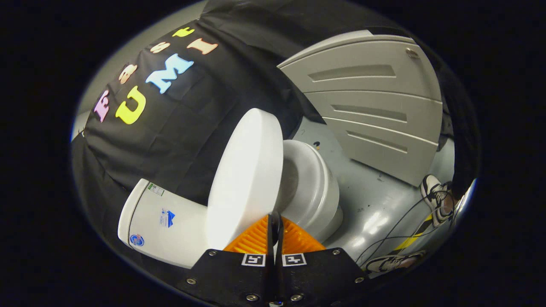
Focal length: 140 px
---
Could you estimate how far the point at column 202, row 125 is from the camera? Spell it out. eighty-four centimetres
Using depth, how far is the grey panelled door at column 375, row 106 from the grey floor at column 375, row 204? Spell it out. thirty-nine centimetres
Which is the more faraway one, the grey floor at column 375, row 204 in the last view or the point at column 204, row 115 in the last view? the point at column 204, row 115 in the last view
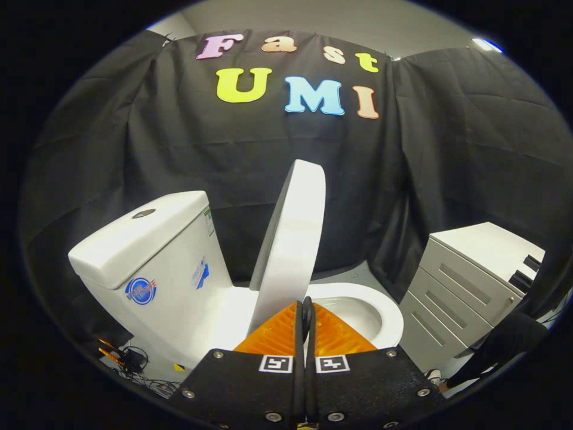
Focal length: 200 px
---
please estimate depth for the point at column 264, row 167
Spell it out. ninety-seven centimetres
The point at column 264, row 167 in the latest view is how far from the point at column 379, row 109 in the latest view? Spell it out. eighty-eight centimetres
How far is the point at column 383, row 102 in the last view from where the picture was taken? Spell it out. one hundred centimetres
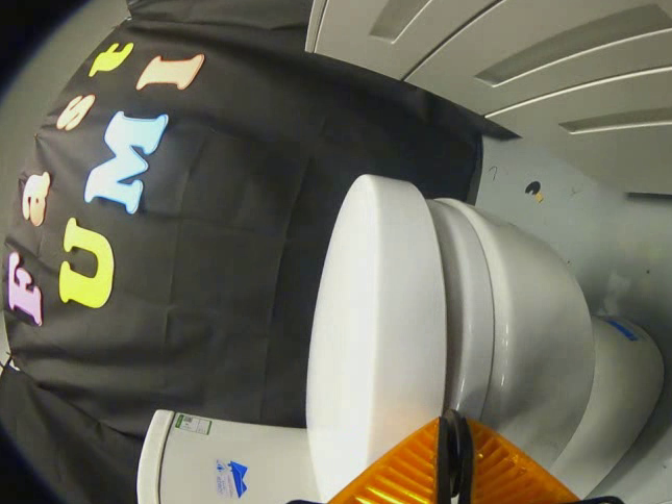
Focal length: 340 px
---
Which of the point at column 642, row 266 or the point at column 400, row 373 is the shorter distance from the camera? the point at column 400, row 373
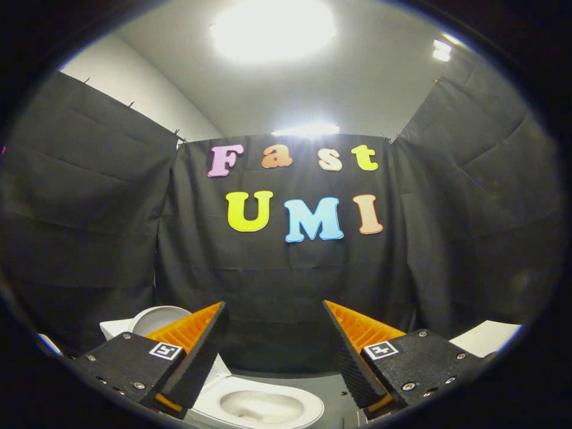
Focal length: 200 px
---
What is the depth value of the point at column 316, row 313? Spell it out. ninety-five centimetres
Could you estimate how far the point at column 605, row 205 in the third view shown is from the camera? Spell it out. forty centimetres
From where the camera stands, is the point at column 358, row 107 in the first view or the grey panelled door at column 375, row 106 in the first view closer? the grey panelled door at column 375, row 106 in the first view
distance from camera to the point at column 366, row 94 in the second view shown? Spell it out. ninety-seven centimetres
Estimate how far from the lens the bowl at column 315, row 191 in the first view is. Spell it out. twenty-one centimetres
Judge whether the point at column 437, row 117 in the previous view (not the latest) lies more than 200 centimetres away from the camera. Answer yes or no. no
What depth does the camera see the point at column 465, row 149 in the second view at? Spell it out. sixty-two centimetres
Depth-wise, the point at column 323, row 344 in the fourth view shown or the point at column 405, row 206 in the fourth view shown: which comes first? the point at column 323, row 344 in the fourth view shown
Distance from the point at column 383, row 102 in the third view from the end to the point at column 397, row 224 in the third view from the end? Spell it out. ninety-seven centimetres
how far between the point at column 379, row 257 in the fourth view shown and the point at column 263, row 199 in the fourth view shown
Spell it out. eighty-six centimetres
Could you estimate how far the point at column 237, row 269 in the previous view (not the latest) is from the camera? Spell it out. one hundred centimetres
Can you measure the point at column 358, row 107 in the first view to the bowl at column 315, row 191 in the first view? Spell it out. twenty-two centimetres
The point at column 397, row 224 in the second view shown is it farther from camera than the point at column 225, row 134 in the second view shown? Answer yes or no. yes
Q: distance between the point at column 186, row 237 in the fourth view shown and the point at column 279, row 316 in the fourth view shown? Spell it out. eighty-two centimetres
